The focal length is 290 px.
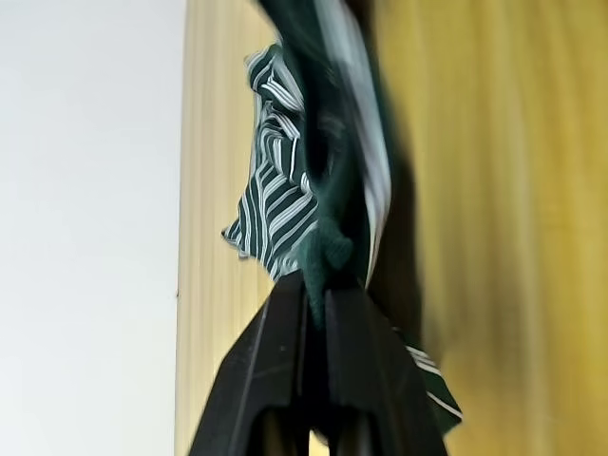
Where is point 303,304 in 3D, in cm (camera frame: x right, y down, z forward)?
(-0.1, 1.4, 7.0)

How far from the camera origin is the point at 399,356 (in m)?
0.06

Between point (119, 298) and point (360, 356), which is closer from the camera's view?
point (360, 356)

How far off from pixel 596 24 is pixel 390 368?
149 millimetres

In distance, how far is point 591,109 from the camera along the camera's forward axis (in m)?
0.10

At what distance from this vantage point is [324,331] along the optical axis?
6.8 centimetres

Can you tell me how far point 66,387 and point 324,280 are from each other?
2.457 feet

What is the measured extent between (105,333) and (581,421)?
28.66 inches

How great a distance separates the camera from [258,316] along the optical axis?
6.8 centimetres

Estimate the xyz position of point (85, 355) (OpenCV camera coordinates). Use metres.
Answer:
(-0.455, 0.221, 0.584)

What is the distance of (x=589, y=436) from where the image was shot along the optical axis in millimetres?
102

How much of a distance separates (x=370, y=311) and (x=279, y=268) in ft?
0.56

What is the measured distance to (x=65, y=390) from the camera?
1.873ft

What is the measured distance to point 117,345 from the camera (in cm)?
60.7

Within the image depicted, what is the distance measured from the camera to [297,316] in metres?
0.07

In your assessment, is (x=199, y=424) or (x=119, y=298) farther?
(x=119, y=298)

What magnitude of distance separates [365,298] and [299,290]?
16mm

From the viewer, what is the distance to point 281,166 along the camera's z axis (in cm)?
23.1

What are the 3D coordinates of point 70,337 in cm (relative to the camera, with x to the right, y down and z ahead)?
(-47.5, 18.1, 57.3)

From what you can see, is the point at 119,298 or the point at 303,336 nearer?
the point at 303,336
